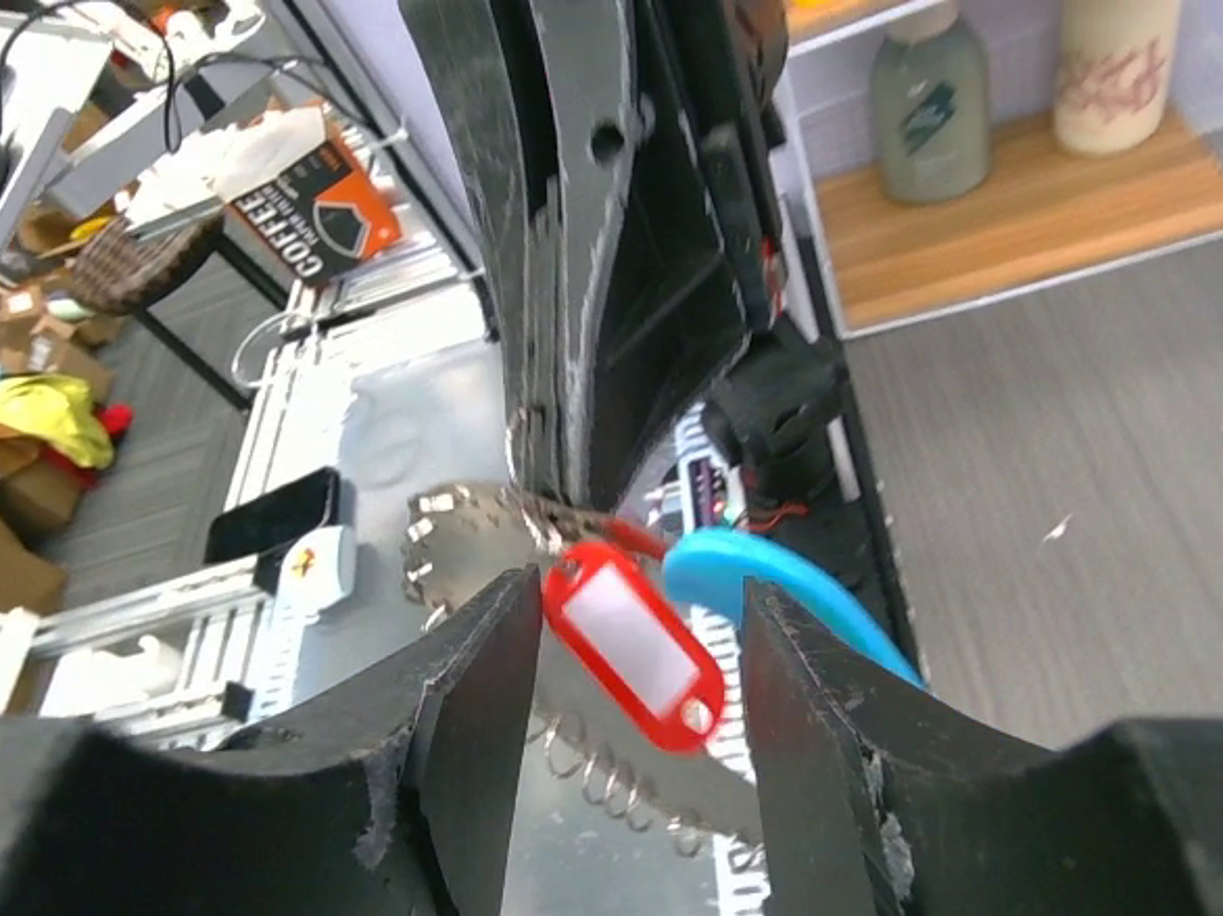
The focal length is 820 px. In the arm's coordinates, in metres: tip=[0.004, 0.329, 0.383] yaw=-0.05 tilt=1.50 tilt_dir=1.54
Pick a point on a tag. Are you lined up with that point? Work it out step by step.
Tag: pixel (610, 614)
Going straight down, the gripper lands at: (663, 632)
Offset right in the picture: about -0.010 m
Offset up in the picture: about 0.004 m
Picture right, in the arm's axes = (cos(yaw), sin(yaw)) = (cos(-0.05), sin(-0.05)) = (0.999, -0.050)
Picture up, in the arm's axes = (-sin(yaw), cos(yaw)) = (0.050, 0.999)
Move = offset right * picture right + offset up * picture up = -0.010 * (0.999, -0.050) + 0.004 * (0.050, 0.999) = (-0.010, 0.004) m
Target = tip + move = (0.004, 0.329) + (-0.010, 0.004) = (-0.006, 0.333) m
Distance to move = sqrt((-0.010)^2 + 0.004^2) = 0.011 m
Lined up (within 0.02 m)? 0.011 < 0.02, so yes
